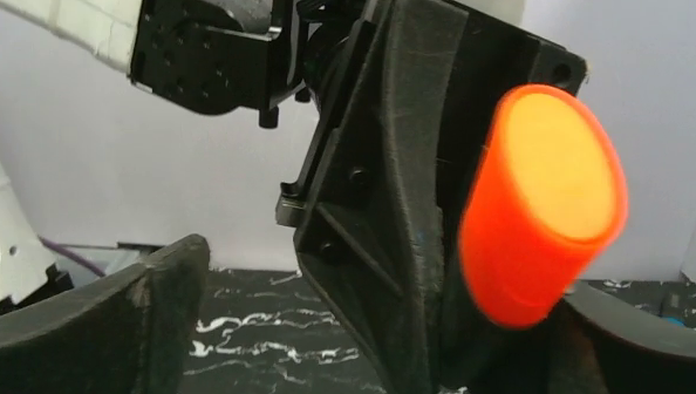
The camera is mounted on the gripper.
### What's the distance from my viewpoint to the spot at pixel column 547, row 136? Answer in millimeters. A rough figure will do.
roughly 76 millimetres

### Measure the spot at pixel column 615, row 256 to the spot at pixel column 366, row 312, straight line. Answer in millimeters. A rough figure will do.
roughly 688 millimetres

### How far would I have to move to get from the spot at pixel column 547, row 136 to the spot at pixel column 383, row 280 in a straight line? Answer in millimeters. A rough figure will do.
roughly 82 millimetres

